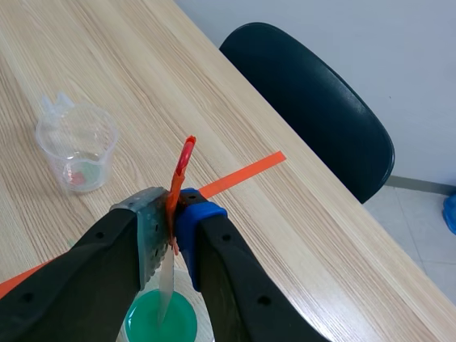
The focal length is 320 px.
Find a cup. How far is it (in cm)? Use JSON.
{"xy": [76, 133], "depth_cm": 47.5}
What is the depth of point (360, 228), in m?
0.52
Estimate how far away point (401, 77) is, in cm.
107.0
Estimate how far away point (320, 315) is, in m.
0.42
